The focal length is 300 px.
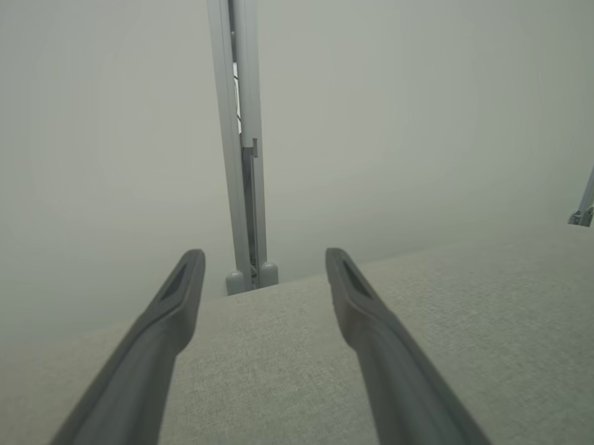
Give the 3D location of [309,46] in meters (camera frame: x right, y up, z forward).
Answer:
(0.020, 0.305, 0.539)

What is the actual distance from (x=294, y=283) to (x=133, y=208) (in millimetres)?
326

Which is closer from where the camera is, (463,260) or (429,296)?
(429,296)

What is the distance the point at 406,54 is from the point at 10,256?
0.794m

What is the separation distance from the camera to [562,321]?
11.14 inches

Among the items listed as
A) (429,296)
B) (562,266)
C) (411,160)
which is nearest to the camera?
(429,296)

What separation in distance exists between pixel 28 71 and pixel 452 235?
927mm

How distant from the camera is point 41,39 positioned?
384 mm

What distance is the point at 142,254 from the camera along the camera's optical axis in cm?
53.6

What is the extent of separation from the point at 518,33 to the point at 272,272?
0.735 metres

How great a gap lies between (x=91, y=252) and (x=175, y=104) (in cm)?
29.4

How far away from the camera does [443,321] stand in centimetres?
28.5

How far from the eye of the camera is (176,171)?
513mm

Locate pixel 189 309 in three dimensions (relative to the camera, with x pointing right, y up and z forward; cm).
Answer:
(-2.9, -2.3, 7.8)

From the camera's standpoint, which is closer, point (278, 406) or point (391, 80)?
point (278, 406)

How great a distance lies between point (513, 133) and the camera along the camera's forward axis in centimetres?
77.2

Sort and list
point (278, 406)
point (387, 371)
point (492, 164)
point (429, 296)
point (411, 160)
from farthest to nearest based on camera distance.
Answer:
point (492, 164) → point (411, 160) → point (429, 296) → point (278, 406) → point (387, 371)

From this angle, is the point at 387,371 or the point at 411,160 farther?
the point at 411,160

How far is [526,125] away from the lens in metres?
0.776

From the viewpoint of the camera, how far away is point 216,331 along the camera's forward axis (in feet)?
0.923

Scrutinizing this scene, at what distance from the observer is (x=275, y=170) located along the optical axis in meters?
0.595

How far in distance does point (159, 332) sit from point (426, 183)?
2.474 ft

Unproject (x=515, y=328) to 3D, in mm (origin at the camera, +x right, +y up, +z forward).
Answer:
(192, -93, 274)
